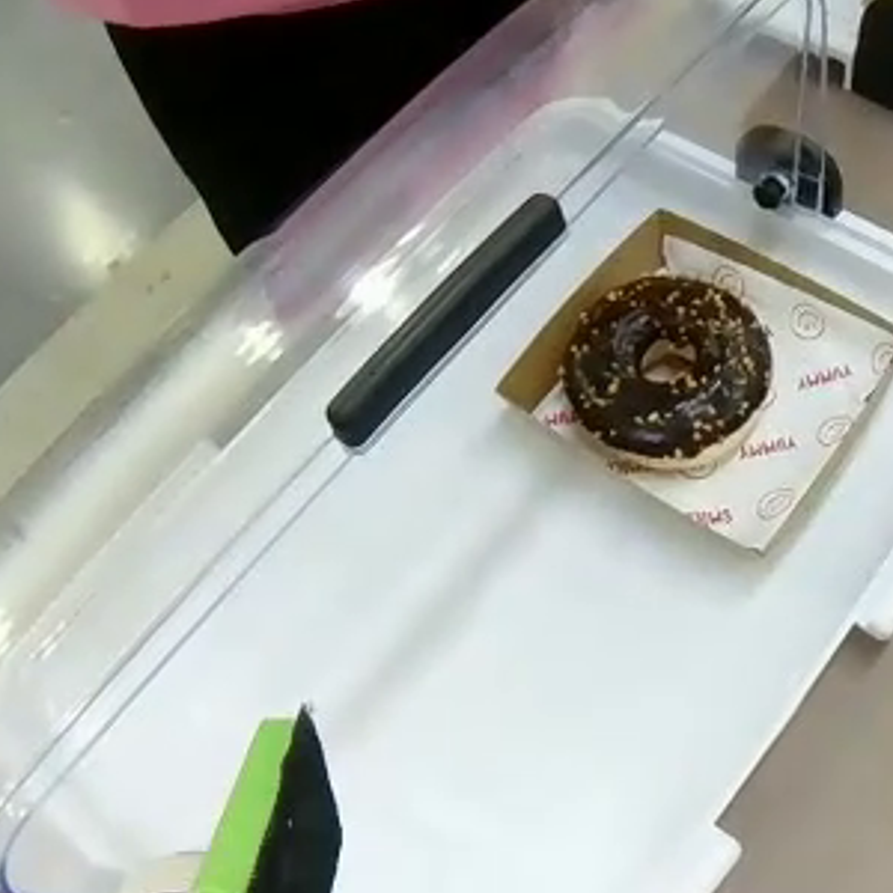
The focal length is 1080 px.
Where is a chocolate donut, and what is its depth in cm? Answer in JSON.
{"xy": [668, 358], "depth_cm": 48.3}
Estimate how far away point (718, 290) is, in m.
0.494
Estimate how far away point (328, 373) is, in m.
0.305
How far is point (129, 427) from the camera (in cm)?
31.6
